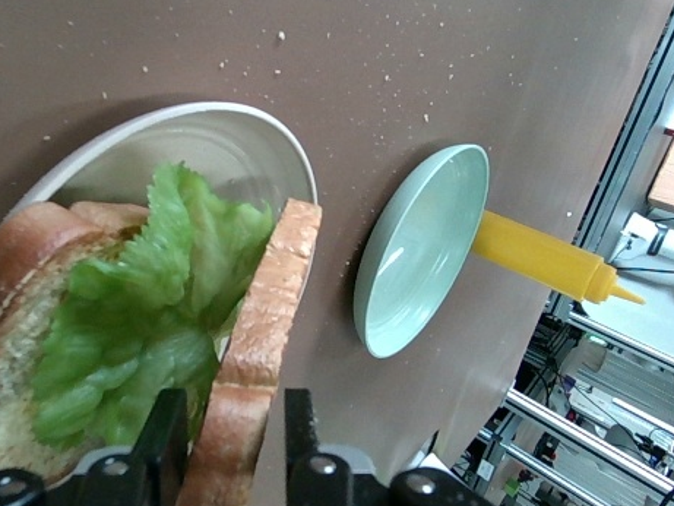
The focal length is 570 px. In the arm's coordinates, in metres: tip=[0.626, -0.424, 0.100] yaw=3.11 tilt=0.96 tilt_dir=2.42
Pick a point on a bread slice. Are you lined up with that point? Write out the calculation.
Bread slice: pixel (222, 464)
Spot straight below the gripper: (117, 323)
Offset right in the picture ≈ -0.016 m (as if seen from straight overhead; perspective puts the point's pixel right of the landing spot)
Offset up in the picture ≈ 0.014 m (as if seen from straight overhead; perspective puts the point's pixel below the landing spot)
Picture right, in the arm's axes = (cos(yaw), sin(yaw)) = (cos(3.11), sin(3.11)) = (-1.000, 0.032)
Picture up, in the arm's axes = (-sin(yaw), cos(yaw)) = (-0.032, -1.000)
Move = offset right · picture right + offset up · picture up = -0.016 · (-1.000, 0.032) + 0.014 · (-0.032, -1.000) = (0.016, -0.015) m
New position = tip + move = (0.626, -0.424) + (0.016, -0.015) = (0.642, -0.439) m
Length of the move = √(0.016² + (-0.015)²) = 0.022 m
Lined up (within 0.02 m)? 0.022 ≥ 0.02, so no
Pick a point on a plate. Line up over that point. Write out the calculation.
Plate: pixel (423, 233)
Spot straight below the gripper: (117, 323)
Offset right in the picture ≈ 0.330 m
Offset up in the picture ≈ -0.185 m (as if seen from straight overhead; perspective puts the point's pixel above the landing spot)
Picture right, in the arm's axes = (cos(yaw), sin(yaw)) = (cos(3.11), sin(3.11)) = (-1.000, 0.032)
Picture up, in the arm's axes = (-sin(yaw), cos(yaw)) = (-0.032, -1.000)
Move = offset right · picture right + offset up · picture up = 0.330 · (-1.000, 0.032) + (-0.185) · (-0.032, -1.000) = (-0.324, 0.196) m
New position = tip + move = (0.626, -0.424) + (-0.324, 0.196) = (0.302, -0.228) m
Length of the move = √((-0.324)² + 0.196²) = 0.379 m
Lined up before moving (within 0.02 m)? 0.379 ≥ 0.02, so no
